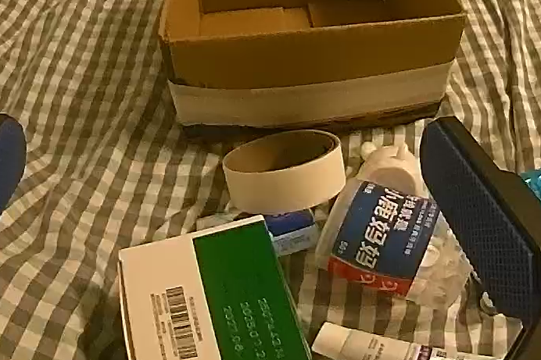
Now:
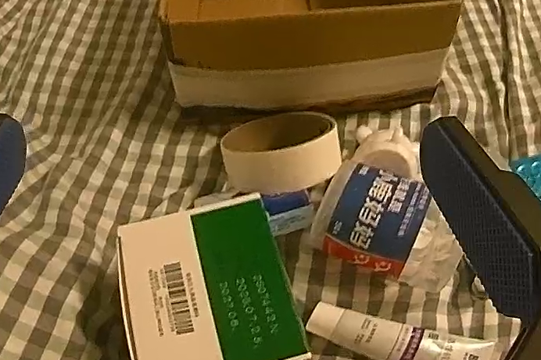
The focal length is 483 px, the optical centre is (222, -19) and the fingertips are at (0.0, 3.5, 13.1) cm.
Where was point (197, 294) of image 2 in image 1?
[200, 319]
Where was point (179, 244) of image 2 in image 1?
[181, 267]
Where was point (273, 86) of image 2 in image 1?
[275, 104]
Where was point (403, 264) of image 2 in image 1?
[410, 283]
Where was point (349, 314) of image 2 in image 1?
[355, 334]
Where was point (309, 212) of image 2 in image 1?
[313, 232]
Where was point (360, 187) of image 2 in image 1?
[365, 206]
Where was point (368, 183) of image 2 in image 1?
[374, 202]
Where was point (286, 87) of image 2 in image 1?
[289, 104]
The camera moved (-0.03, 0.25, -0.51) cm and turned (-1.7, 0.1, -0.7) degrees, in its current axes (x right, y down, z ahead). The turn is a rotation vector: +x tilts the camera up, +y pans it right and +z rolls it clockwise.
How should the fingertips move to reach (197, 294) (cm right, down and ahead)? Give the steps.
Match in image 1: (200, 319)
Lens distortion: too large to triangulate
Depth ≈ 18.1 cm
Right of the camera ≈ -1.1 cm
Down from the camera ≈ 13.9 cm
Offset = (right, down, depth) − fingertips = (-1.1, 13.9, 18.1) − (0.0, 3.5, 13.1) = (-1.1, 10.4, 5.0) cm
Between the fingers? no
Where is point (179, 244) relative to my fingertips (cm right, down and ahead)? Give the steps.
Match in image 1: (181, 267)
Lens distortion: too large to triangulate
Depth ≈ 20.3 cm
Right of the camera ≈ -2.0 cm
Down from the camera ≈ 12.4 cm
Offset = (right, down, depth) − fingertips = (-2.0, 12.4, 20.3) − (0.0, 3.5, 13.1) = (-2.0, 8.9, 7.2) cm
Between the fingers? no
